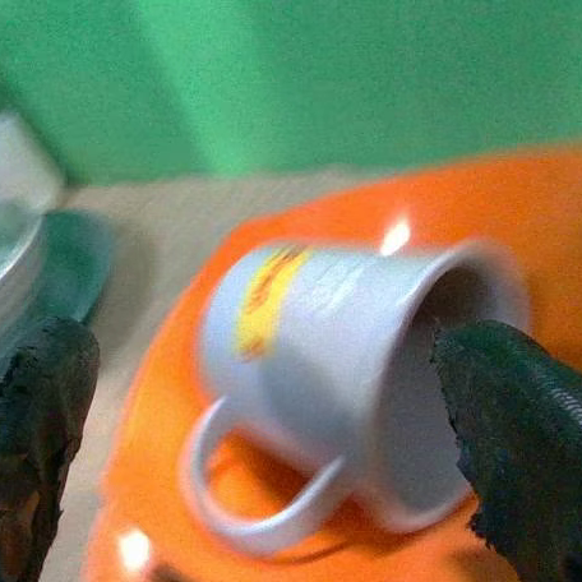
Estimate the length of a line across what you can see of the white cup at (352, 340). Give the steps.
Physical size ≈ 7.7 cm
Opposite edges: (351, 248), (356, 498)
Size in the image = √((356 − 351)² + (498 − 248)²) = 250 px
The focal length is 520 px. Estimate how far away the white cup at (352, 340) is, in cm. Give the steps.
Distance = focal length × physical size / size in the image = 520 × 7.7 / 250 = 16.0 cm
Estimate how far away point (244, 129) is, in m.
0.335
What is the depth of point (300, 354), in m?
0.154
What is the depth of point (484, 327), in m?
0.090
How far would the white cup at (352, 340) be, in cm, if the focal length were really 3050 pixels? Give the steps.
Distance = focal length × physical size / size in the image = 3050 × 7.7 / 250 = 93.9 cm
